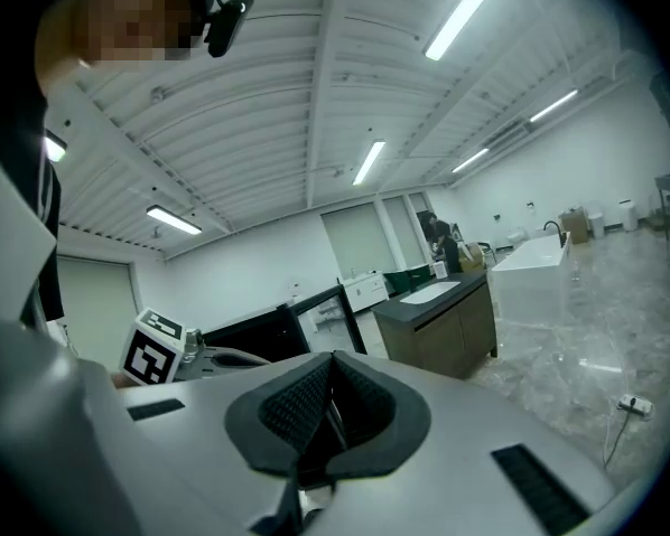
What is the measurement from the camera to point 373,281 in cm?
366.5

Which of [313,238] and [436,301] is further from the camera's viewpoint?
[313,238]

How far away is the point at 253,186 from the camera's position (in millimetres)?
2611

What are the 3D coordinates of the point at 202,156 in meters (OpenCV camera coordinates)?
(-1.612, -1.359, 1.515)

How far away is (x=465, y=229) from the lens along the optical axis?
451.0 centimetres

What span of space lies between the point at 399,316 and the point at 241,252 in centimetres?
374.4

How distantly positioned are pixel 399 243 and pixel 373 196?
4.899 ft

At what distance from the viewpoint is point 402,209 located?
4634mm

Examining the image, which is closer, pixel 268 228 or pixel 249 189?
pixel 249 189

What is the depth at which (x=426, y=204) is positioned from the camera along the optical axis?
4.630 metres

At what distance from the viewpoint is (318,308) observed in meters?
0.699

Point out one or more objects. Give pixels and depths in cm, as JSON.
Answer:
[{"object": "fridge", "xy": [260, 332], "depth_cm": 61.0}]

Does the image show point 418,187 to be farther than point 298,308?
Yes

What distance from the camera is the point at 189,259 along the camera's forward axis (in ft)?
10.936

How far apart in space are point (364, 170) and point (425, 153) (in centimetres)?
175.6

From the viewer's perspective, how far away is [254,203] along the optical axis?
10.307 feet

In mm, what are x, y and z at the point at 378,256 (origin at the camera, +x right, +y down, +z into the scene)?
(1126, -293, 4334)

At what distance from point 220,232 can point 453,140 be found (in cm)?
565.2
